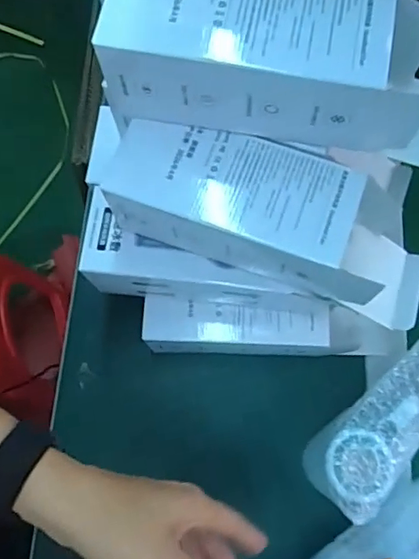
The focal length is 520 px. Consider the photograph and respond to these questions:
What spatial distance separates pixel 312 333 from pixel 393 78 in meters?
0.23

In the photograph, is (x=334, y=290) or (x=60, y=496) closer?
(x=60, y=496)

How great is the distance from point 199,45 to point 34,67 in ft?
4.58

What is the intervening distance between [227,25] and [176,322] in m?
0.25

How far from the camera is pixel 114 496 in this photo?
327 millimetres

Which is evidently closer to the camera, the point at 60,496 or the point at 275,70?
the point at 275,70

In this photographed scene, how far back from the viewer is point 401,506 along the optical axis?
0.43 metres

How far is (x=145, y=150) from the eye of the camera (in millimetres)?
375

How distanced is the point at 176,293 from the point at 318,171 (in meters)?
0.16

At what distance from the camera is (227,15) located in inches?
11.27

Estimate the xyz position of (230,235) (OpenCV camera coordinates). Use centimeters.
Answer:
(1.3, -2.8, 33.4)

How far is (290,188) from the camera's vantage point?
0.33m

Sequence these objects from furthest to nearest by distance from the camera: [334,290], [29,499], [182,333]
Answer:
1. [182,333]
2. [334,290]
3. [29,499]

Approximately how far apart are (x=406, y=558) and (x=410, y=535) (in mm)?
18

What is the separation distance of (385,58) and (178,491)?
0.951ft

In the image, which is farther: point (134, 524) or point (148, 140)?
point (148, 140)

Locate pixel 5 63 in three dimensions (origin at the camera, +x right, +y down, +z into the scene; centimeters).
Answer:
(-58.0, -61.5, 151.1)

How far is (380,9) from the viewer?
28.3 cm

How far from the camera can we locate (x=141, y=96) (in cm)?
32.4

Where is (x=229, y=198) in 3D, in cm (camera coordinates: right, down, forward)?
(1.3, -5.2, 33.5)

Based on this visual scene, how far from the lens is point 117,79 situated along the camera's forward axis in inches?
12.46

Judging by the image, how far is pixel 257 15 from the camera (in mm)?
286

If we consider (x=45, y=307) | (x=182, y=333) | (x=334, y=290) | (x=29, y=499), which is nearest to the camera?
(x=29, y=499)
